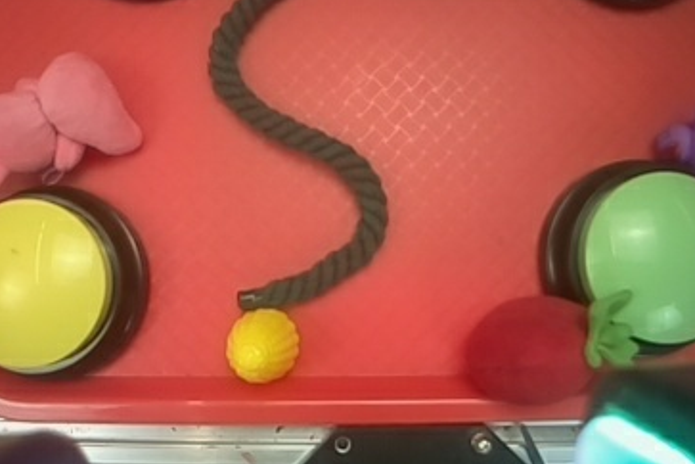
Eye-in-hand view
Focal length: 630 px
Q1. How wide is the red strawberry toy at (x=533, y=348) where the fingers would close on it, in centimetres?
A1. Around 4.3 cm across.

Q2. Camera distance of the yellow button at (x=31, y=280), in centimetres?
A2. Approximately 24.5 cm.

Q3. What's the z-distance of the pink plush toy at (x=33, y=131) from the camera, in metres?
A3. 0.254 m or so.

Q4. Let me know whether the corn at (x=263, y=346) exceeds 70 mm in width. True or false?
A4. False.

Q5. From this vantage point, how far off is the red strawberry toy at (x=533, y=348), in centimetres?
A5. It's about 25.3 cm away.

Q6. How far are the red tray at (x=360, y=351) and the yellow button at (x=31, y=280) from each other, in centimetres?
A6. The distance is about 14.0 cm.

